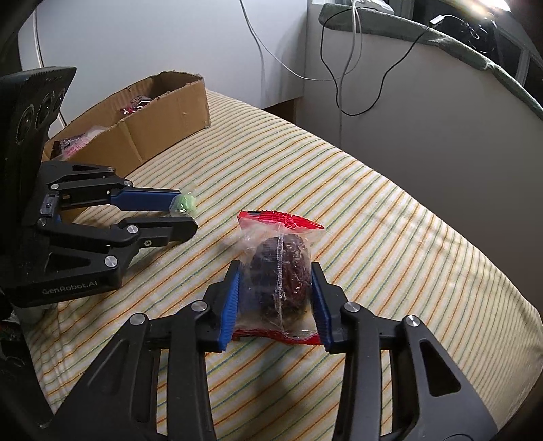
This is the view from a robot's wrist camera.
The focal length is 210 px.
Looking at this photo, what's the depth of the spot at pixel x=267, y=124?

234mm

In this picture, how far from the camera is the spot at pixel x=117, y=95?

231mm

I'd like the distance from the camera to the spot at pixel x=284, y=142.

210mm

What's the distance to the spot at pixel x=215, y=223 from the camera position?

153mm

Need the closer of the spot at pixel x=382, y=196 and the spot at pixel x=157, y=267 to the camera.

The spot at pixel x=157, y=267

